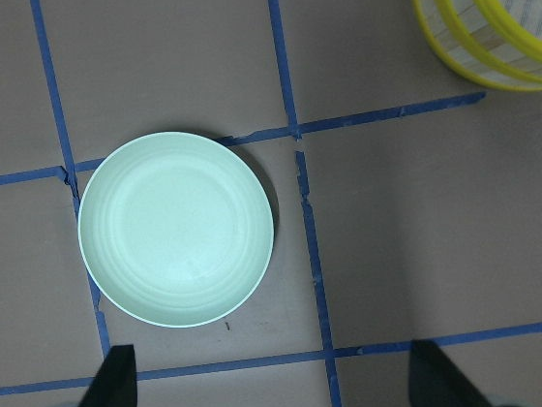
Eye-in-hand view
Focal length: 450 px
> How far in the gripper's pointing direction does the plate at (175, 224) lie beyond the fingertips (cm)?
31.4
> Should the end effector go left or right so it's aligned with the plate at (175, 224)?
left
